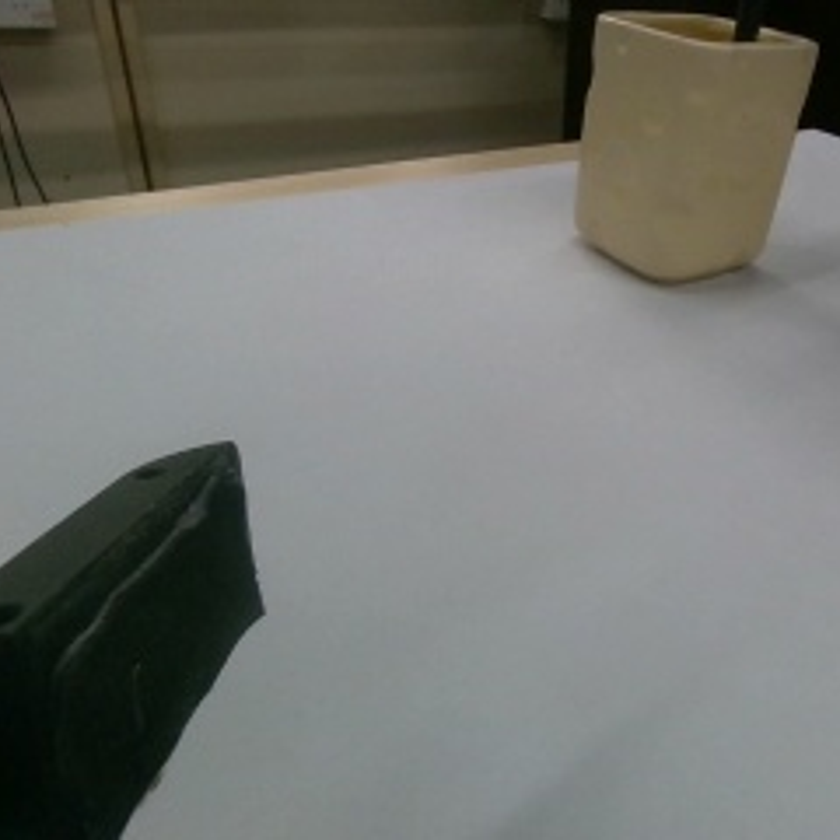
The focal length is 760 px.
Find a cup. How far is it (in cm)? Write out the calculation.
Pixel: (691, 141)
Endpoints: (581, 126), (790, 151)
Size in pixels = √((790 - 581)² + (151 - 126)²) = 210 px
True size ≈ 9.8 cm
Depth = focal length × true size / size in pixels = 760 × 9.8 / 210 = 35.5 cm
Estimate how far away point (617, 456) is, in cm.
25.4
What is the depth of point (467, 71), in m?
1.618
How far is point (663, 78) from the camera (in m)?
0.321
